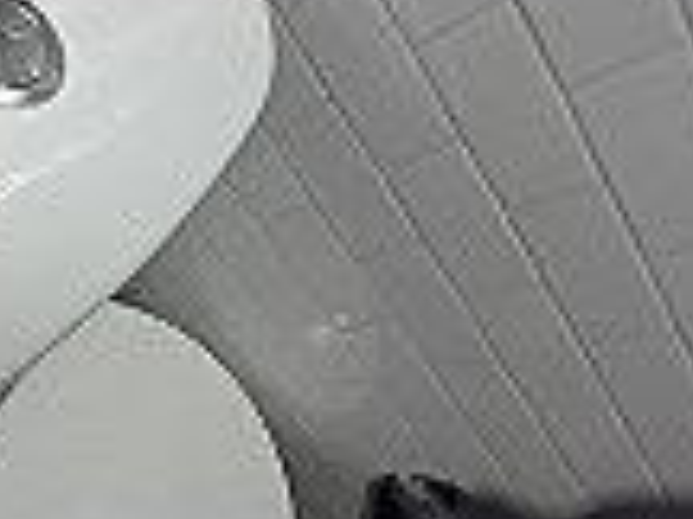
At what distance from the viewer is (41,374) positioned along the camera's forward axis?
0.547m

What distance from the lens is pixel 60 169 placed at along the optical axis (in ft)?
0.764

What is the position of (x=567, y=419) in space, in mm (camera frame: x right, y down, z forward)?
(223, 164, 607)

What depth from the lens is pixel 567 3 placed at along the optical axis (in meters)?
0.379

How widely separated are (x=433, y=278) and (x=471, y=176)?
120 mm

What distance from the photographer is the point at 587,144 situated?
1.410 ft

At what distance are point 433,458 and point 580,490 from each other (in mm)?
168

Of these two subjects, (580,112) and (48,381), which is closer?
(580,112)

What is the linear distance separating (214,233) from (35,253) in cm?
41.9

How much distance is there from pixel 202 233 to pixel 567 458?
47.1 centimetres

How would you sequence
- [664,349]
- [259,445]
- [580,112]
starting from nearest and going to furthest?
[580,112]
[664,349]
[259,445]

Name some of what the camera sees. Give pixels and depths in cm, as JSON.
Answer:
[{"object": "lid", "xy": [118, 451], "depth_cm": 60.0}]

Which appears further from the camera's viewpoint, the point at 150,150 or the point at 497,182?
the point at 497,182

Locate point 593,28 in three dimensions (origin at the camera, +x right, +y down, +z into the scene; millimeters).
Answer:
(154, -145, 382)

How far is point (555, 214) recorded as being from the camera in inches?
18.56

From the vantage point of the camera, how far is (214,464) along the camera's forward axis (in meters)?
0.696

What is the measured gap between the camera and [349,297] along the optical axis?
0.618 meters

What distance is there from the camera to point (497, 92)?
42.9cm
